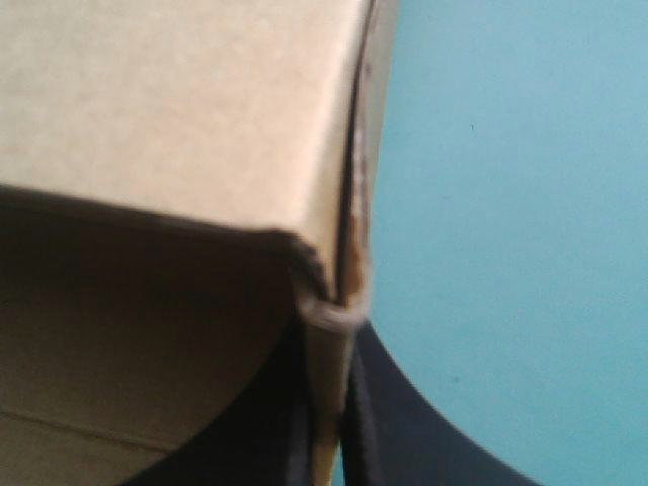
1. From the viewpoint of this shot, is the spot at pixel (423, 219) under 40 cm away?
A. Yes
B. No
A
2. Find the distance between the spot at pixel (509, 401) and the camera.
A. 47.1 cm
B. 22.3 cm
B
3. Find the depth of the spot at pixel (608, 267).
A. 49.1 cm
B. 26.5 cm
B
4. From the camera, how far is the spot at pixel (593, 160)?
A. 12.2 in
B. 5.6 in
A
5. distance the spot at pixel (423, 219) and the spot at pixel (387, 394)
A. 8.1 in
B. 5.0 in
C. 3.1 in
A
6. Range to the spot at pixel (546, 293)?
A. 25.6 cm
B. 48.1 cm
A
